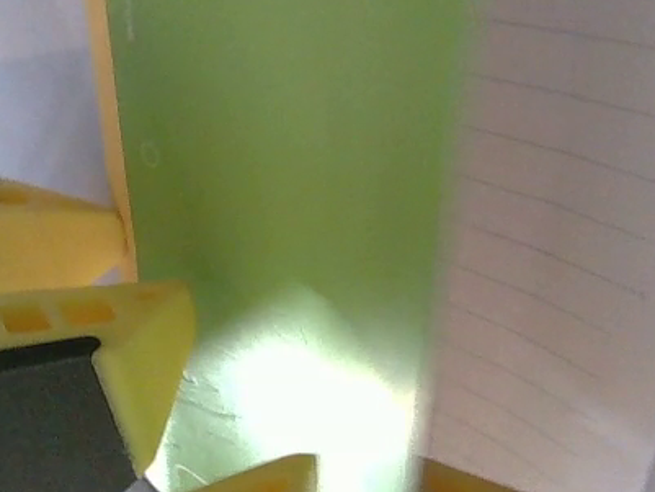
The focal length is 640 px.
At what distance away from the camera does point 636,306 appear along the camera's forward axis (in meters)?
0.098

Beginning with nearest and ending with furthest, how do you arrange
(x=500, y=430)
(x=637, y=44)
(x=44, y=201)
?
(x=637, y=44), (x=500, y=430), (x=44, y=201)

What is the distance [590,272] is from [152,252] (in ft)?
0.374

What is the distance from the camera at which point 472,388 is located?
126 millimetres

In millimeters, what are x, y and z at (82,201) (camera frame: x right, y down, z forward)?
(-69, -12, 183)

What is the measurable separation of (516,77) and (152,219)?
104 millimetres

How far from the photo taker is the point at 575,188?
9.8 cm

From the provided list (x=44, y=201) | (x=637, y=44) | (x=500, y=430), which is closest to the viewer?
(x=637, y=44)

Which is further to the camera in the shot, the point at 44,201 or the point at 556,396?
the point at 44,201

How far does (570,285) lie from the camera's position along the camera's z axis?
4.11 inches

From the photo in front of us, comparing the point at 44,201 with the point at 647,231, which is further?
the point at 44,201

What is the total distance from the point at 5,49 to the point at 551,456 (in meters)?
0.192

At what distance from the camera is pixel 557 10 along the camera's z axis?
0.299 feet

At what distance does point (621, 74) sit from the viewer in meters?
0.088

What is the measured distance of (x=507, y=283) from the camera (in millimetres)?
112

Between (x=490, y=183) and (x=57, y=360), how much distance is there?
0.080 metres

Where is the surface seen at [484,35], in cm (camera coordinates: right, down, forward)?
(2.4, -3.3, 9.9)

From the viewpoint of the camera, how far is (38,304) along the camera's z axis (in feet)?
0.412

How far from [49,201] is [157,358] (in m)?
0.071

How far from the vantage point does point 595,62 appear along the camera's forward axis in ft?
0.296

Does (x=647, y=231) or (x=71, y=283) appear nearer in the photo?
(x=647, y=231)

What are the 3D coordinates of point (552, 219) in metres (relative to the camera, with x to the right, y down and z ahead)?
(0.036, -0.004, 0.102)

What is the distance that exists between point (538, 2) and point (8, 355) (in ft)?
0.335
